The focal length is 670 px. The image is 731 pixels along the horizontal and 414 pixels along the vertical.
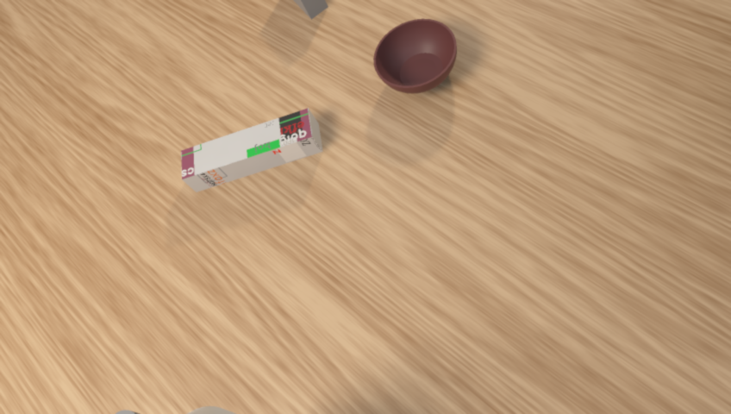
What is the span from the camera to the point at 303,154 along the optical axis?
35.65 inches

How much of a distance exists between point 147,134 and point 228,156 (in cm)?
19.7

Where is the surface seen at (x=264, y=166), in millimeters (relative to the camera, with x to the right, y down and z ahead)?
(-139, -56, 914)

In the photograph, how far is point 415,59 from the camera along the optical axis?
3.031 ft

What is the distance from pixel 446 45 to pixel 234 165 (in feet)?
1.08

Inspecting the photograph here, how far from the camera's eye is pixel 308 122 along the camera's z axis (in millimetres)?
886

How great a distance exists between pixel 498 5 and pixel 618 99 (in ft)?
0.74

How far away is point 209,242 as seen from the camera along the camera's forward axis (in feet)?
2.95

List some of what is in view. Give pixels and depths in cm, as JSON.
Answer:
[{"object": "box", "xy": [251, 150], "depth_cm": 89.4}, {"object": "bowl", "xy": [415, 55], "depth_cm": 92.6}]

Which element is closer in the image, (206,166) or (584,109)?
(584,109)

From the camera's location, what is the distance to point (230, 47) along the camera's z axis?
41.40 inches

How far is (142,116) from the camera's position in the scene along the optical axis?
3.423 ft

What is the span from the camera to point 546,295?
2.394 ft

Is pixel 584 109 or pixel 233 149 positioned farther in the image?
pixel 233 149

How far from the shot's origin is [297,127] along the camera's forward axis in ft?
2.91

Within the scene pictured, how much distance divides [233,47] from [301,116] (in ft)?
0.78

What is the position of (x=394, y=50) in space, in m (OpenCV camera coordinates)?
(0.040, -0.216, 0.921)

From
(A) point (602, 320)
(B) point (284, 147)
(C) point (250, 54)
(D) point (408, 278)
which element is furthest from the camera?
(C) point (250, 54)
